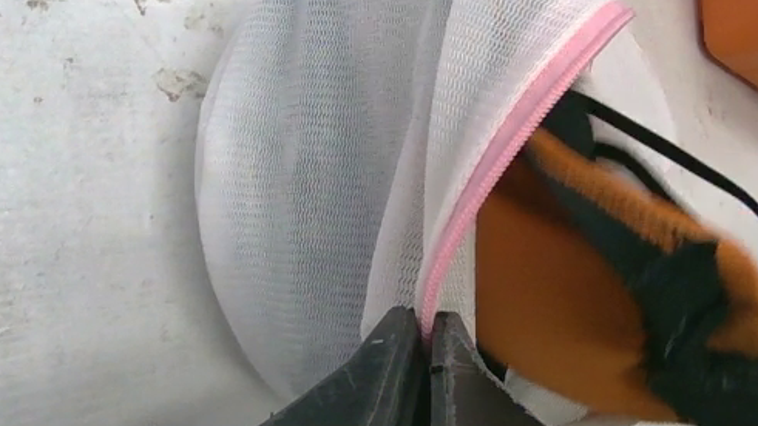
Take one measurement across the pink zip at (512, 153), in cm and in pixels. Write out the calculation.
True span ≈ 7.2 cm
Opposite edges: (421, 298), (609, 2)
Apparent span = √((609 - 421)² + (298 - 2)²) = 351 px
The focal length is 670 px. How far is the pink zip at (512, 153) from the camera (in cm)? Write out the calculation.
Distance = focal length · true span / apparent span = 670 · 7.2 / 351 = 13.7 cm
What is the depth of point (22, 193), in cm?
18.4
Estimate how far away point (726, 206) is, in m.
0.47
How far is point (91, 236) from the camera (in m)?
0.19
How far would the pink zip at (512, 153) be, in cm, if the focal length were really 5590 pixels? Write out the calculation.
Distance = focal length · true span / apparent span = 5590 · 7.2 / 351 = 114.7 cm
